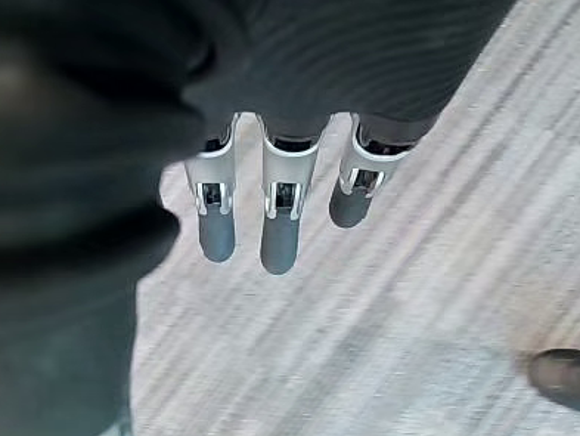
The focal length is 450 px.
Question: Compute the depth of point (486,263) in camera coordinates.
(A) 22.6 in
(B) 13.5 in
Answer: A

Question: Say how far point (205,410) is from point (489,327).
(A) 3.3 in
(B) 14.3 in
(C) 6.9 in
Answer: B

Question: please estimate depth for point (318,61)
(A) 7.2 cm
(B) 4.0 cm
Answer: A

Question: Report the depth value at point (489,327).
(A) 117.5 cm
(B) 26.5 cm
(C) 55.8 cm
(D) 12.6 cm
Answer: C

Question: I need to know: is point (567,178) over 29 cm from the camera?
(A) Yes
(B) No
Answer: A

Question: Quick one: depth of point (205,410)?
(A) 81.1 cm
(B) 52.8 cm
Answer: B

